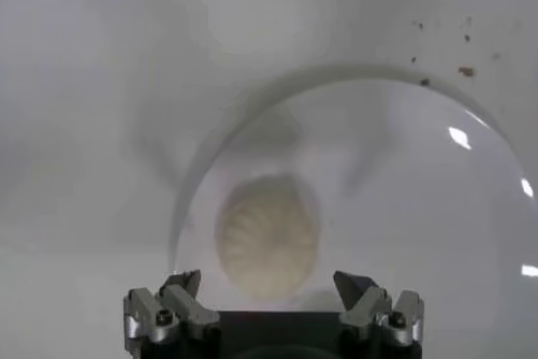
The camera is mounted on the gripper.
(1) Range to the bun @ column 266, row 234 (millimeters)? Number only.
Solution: 277
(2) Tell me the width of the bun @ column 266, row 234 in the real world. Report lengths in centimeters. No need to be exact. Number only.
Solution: 9
